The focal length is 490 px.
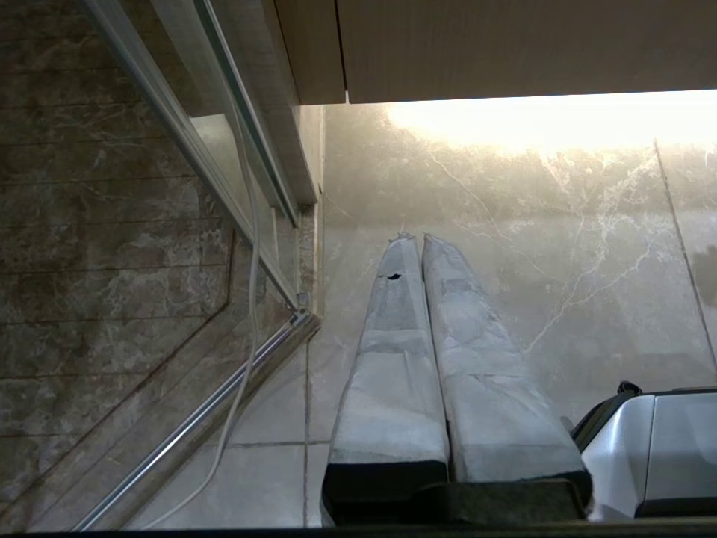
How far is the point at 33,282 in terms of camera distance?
26.31 inches

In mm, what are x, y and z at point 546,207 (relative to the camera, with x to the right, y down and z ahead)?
(283, -92, 708)

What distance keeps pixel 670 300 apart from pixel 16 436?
87.2 cm

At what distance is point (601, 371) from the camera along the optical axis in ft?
2.020

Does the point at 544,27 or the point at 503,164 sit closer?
the point at 544,27

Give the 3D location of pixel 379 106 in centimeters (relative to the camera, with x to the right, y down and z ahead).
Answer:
(3.5, -26.9, 79.2)

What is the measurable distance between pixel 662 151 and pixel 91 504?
36.56 inches

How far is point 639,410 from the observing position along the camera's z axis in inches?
16.08

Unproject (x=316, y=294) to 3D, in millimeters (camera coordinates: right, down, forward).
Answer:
(-58, 35, 652)

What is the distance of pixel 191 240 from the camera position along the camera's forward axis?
690 millimetres

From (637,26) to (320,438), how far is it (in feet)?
1.900

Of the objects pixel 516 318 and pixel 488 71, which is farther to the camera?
pixel 516 318

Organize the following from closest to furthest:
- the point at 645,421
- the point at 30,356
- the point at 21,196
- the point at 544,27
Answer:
1. the point at 645,421
2. the point at 544,27
3. the point at 30,356
4. the point at 21,196

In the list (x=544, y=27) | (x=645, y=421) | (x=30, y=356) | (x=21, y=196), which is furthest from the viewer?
(x=21, y=196)

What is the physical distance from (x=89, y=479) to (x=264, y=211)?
38.7 centimetres

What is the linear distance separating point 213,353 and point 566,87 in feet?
1.779

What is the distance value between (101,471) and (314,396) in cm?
26.6

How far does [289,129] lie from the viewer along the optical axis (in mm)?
534

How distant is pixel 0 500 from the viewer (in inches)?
22.50

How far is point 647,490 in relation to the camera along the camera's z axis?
1.269 feet

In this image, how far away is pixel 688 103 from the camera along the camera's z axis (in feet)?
2.326

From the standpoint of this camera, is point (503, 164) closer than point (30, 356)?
No

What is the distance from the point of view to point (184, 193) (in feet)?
2.359
